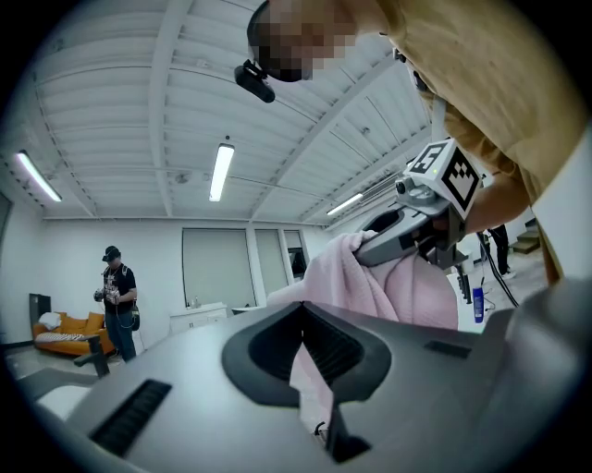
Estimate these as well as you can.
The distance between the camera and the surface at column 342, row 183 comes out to 3.15m.
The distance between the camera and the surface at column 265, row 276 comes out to 3.45m.
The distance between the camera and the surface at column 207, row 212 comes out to 2.87m.
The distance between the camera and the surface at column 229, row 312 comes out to 2.68m.
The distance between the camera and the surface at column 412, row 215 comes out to 0.14m.
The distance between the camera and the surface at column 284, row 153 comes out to 2.00m.
